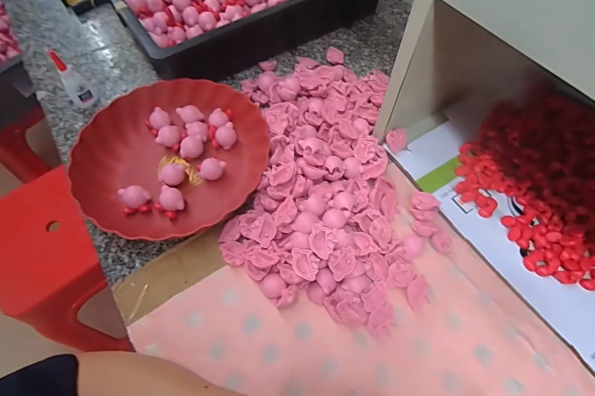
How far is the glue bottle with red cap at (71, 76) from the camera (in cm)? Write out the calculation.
Endpoints: (51, 50), (89, 106)
Physical span ≈ 10.1 cm
Span in pixels = √((89 − 51)² + (106 − 50)²) = 68 px
Focal length ≈ 330 px
Depth = focal length × physical span / span in pixels = 330 × 10.1 / 68 = 49.0 cm
